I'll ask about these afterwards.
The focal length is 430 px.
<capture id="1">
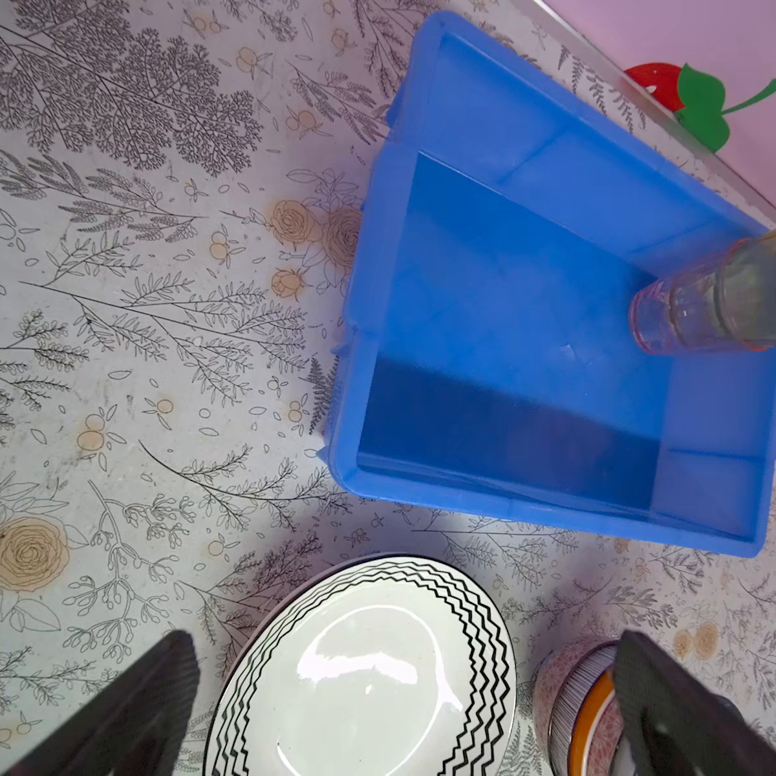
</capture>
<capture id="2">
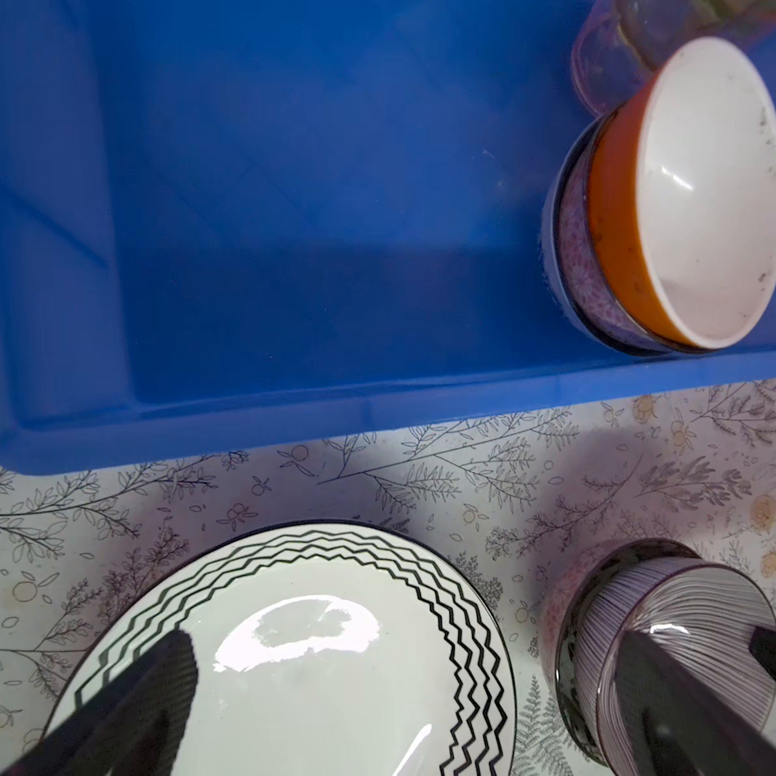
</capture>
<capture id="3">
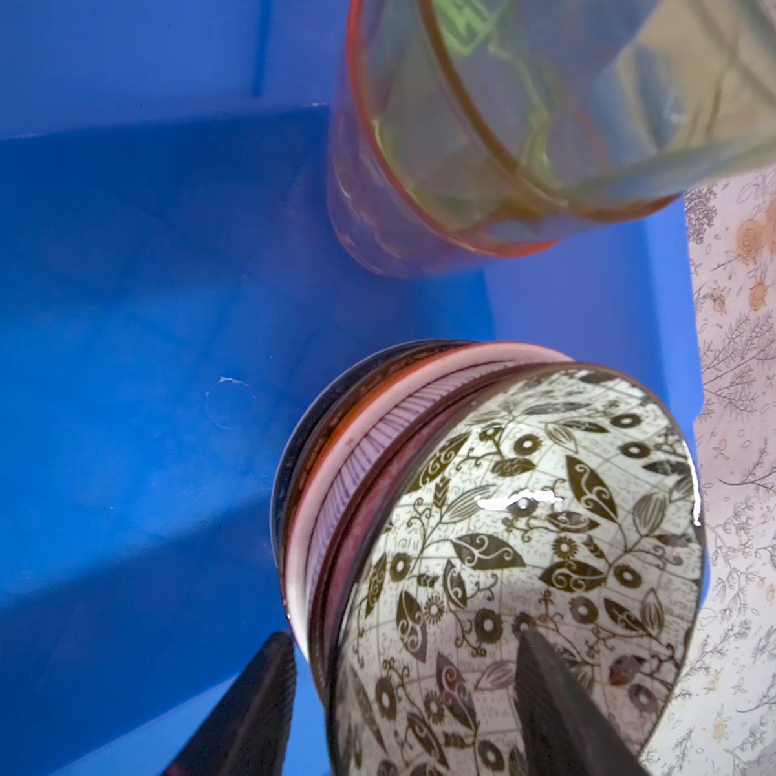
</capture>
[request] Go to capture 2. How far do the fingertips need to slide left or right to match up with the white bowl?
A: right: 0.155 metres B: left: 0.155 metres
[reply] A
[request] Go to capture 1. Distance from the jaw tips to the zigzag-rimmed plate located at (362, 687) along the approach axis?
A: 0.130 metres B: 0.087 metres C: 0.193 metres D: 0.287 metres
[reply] A
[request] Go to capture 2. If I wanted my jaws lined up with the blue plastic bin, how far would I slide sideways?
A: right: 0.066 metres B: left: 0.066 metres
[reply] B
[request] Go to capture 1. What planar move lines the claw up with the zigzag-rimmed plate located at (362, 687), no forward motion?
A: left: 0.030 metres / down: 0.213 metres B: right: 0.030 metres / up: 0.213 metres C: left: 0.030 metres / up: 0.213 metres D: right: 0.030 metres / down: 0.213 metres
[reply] A
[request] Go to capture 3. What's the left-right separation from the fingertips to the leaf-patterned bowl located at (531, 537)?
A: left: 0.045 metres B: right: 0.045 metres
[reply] B
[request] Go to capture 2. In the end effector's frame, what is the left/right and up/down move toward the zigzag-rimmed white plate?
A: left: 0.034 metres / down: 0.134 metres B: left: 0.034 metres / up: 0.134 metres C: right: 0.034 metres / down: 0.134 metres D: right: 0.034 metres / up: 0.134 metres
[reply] A
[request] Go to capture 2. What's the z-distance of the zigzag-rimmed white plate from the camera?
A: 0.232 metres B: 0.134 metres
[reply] A
